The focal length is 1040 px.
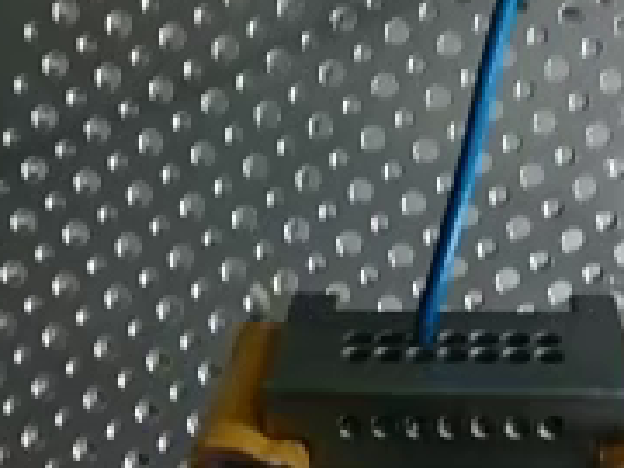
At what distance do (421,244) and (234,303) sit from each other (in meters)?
0.07

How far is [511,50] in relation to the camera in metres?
0.37

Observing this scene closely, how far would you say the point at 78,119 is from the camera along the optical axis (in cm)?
39.8

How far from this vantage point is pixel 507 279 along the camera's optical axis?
0.38 m

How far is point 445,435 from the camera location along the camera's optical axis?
0.12 m

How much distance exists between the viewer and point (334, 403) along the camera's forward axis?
120mm

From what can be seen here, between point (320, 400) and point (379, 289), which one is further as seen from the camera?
point (379, 289)

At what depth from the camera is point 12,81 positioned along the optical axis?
401mm

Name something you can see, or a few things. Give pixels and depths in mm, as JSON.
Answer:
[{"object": "flat black connector", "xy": [455, 369], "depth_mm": 121}]

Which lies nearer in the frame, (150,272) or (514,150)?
(514,150)

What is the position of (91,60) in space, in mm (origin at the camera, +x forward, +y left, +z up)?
(395, 80, 64)

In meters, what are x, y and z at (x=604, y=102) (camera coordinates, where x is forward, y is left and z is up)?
(0.364, -0.105, 0.047)

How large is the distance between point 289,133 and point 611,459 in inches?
10.99

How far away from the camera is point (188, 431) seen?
40.4 centimetres

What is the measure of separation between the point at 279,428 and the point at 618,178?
0.27 m

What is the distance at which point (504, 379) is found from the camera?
0.388 ft

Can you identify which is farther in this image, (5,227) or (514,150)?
(5,227)

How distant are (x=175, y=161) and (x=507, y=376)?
28.8 cm
